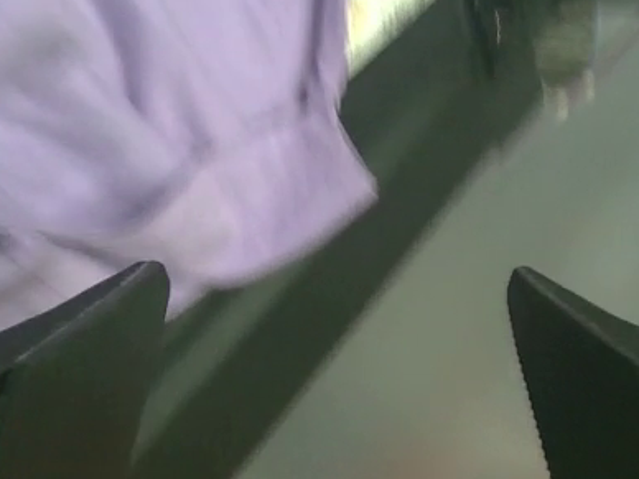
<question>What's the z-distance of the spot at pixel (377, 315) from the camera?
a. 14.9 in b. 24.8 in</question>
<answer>a</answer>
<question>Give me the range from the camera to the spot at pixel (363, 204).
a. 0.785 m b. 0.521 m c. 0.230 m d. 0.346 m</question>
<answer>d</answer>
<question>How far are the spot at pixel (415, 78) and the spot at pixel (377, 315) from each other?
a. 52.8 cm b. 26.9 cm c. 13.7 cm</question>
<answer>c</answer>
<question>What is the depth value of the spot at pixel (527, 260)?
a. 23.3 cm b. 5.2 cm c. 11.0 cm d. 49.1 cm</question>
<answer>d</answer>
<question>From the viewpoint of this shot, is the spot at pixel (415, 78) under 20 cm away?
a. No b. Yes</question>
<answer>a</answer>
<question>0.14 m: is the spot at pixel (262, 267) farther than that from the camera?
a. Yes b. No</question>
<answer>a</answer>
